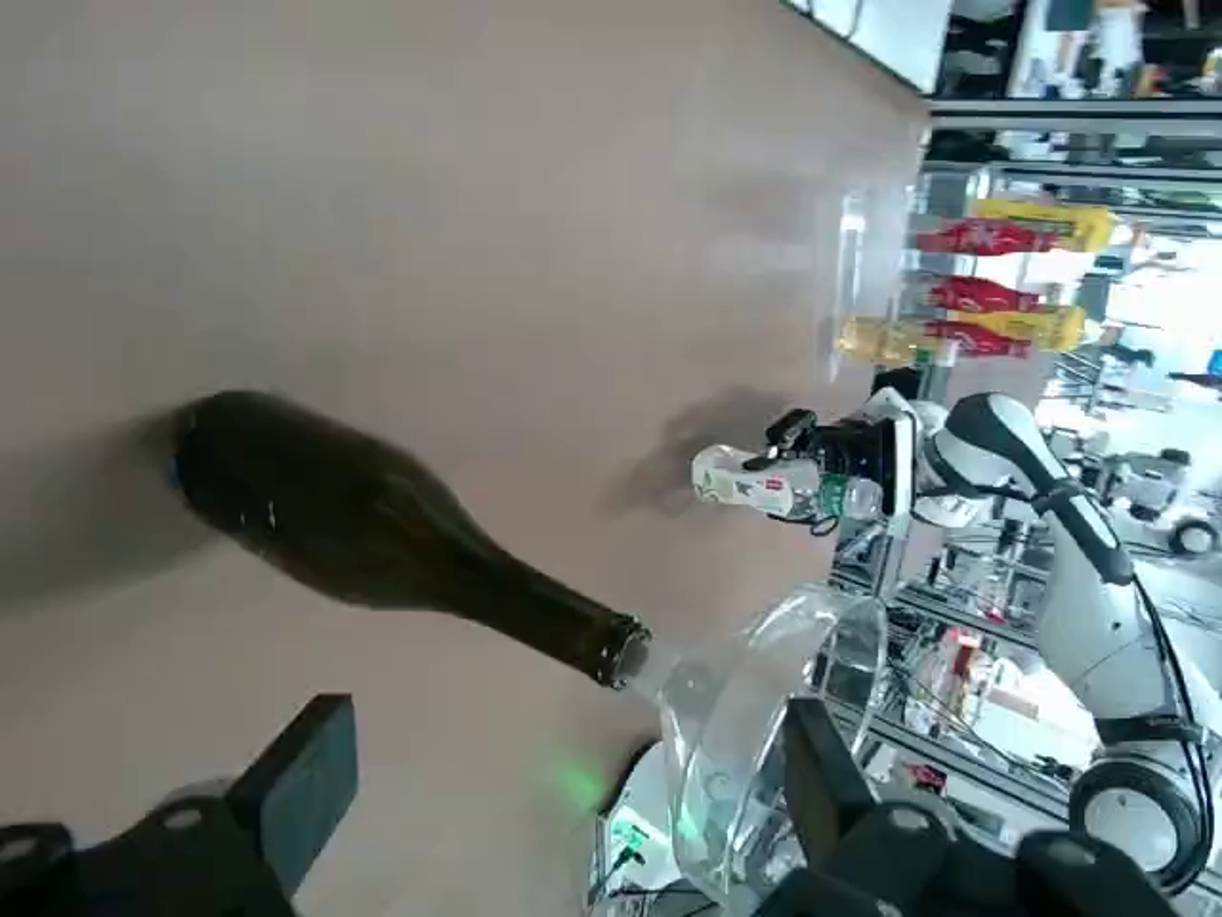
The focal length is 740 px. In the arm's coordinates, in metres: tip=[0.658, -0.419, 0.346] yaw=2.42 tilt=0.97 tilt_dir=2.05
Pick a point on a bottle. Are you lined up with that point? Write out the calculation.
Bottle: pixel (333, 505)
Where the gripper would land, going straight down: (6, 394)
Gap right in the image: about 0.079 m
Gap up in the image: about -0.054 m
Image right, in the arm's axes = (cos(yaw), sin(yaw)) = (cos(2.42), sin(2.42)) = (-0.751, 0.661)
Image up, in the arm's axes = (-sin(yaw), cos(yaw)) = (-0.661, -0.751)
Move = gap right * image right + gap up * image up = 0.079 * (-0.751, 0.661) + (-0.054) * (-0.661, -0.751) = (-0.024, 0.093) m
New position = tip + move = (0.658, -0.419) + (-0.024, 0.093) = (0.634, -0.326) m
Distance to move = sqrt((-0.024)^2 + 0.093^2) = 0.096 m
Lined up (within 0.02 m)? 0.096 >= 0.02, so no
